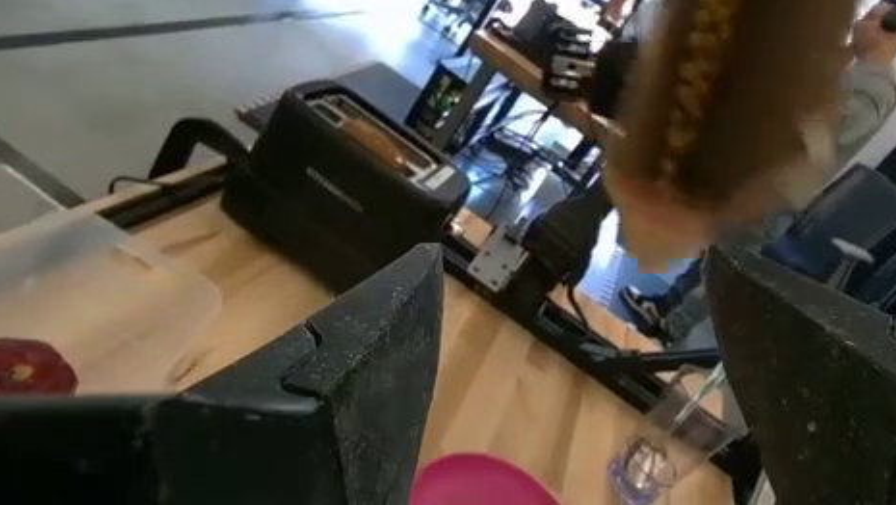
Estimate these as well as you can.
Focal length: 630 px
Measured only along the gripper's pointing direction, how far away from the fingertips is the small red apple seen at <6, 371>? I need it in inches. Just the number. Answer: 7.5
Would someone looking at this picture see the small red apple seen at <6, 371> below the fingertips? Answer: yes
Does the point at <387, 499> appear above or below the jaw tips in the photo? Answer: below
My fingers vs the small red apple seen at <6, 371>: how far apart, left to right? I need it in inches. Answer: left by 11.8
